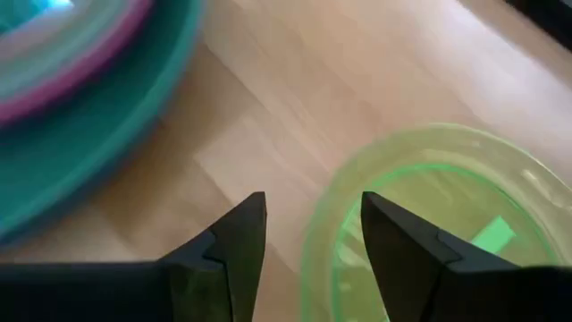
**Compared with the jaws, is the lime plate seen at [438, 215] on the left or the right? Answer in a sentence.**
Horizontally, the lime plate seen at [438, 215] is offset from the gripper to the right.

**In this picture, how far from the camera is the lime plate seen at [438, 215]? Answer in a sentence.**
The estimated depth of the lime plate seen at [438, 215] from the camera is 5.8 in.

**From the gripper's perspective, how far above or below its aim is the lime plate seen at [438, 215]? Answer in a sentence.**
In the gripper frame, the vertical correction needed to align with the lime plate seen at [438, 215] is 0.9 in down.

